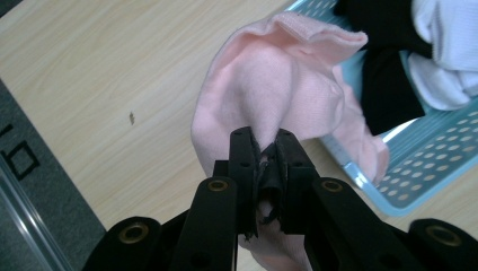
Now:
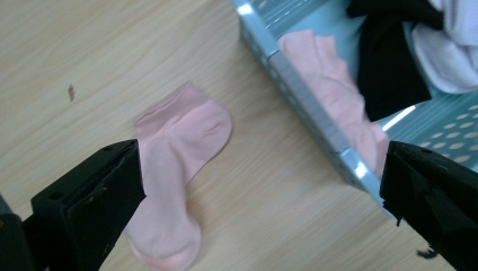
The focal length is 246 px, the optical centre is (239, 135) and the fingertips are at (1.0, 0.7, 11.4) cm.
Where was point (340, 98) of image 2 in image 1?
[345, 119]
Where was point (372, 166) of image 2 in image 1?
[372, 174]
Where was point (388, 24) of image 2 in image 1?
[386, 55]
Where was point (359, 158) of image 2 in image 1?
[358, 170]
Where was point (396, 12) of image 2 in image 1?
[391, 47]
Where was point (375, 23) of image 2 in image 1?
[375, 55]
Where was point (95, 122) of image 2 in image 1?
[151, 141]
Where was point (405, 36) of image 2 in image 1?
[402, 62]
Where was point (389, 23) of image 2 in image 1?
[386, 55]
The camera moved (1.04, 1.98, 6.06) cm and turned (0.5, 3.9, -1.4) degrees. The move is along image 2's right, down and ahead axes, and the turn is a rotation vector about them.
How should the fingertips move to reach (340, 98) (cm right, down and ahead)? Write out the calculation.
In image 1: (345, 119)
Lens distortion: small
Without the rotation = (345, 119) rotated by (-0.5, -3.9, 1.4) degrees = (326, 124)
Disparity in y = 124 − 98 = 26 px
Pixels from centre = 124 − 135 = -11 px
Depth = (focal length × move down − pixels from centre × move ahead) / disparity = (246 × 1.98 − (-11) × 6.06) / 26 = (487.08 − (-66.66)) / 26 = 553.74 / 26 = 21.3 cm
Right of the camera = (x − centre x) × depth / focal length = (340 − 239) × 21.3 / 246 = 8.7 cm
Down from the camera = (y − centre y) × depth / focal length = (98 − 135) × 21.3 / 246 = -3.2 cm
From the fingertips = (right, down, depth) − fingertips = (8.7, -3.2, 21.3) − (1.0, 0.7, 11.4) = (7.7, -3.9, 9.9) cm
If I closed now, would that point be between the fingertips? no
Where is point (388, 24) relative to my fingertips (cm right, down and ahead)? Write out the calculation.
In image 1: (386, 55)
Lens distortion: small
Without the rotation = (386, 55) rotated by (-0.5, -3.9, 1.4) degrees = (366, 64)
Disparity in y = 64 − 24 = 40 px
Pixels from centre = 64 − 135 = -71 px
Depth = (focal length × move down − pixels from centre × move ahead) / disparity = (246 × 1.98 − (-71) × 6.06) / 40 = (487.08 − (-430.26)) / 40 = 917.34 / 40 = 22.9 cm
Right of the camera ≈ 14.1 cm
Down from the camera ≈ -10.5 cm
From the fingertips = (right, down, depth) − fingertips = (14.1, -10.5, 22.9) − (1.0, 0.7, 11.4) = (13.1, -11.2, 11.5) cm
If I closed now, would that point be between the fingertips? no
